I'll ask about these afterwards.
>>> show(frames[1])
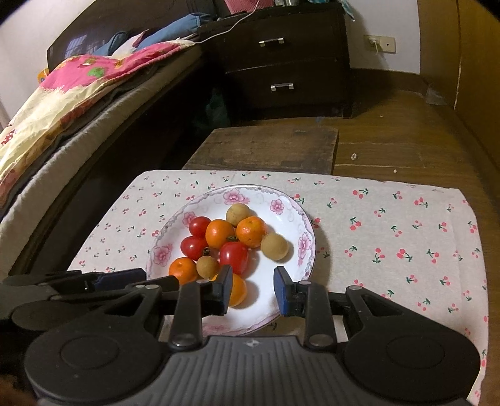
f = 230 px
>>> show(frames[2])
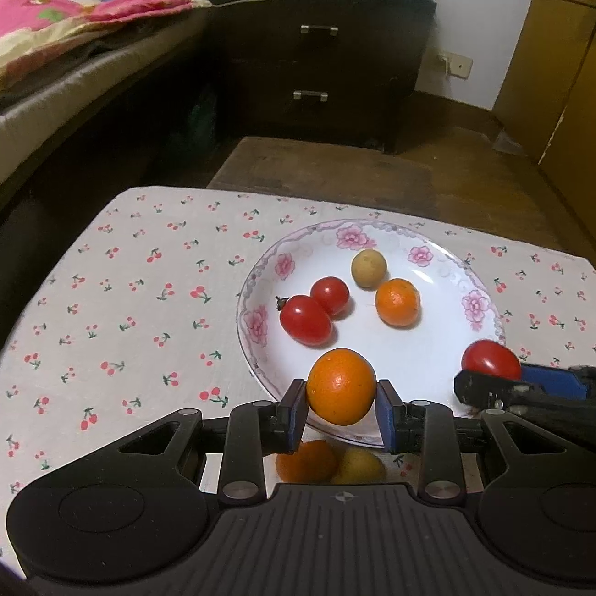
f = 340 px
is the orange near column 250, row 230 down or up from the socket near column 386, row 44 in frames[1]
down

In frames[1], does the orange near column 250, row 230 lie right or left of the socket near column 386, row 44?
left

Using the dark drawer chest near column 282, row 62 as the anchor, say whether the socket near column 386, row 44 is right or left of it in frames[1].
right

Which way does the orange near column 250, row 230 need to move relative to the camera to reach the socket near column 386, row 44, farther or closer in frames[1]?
farther

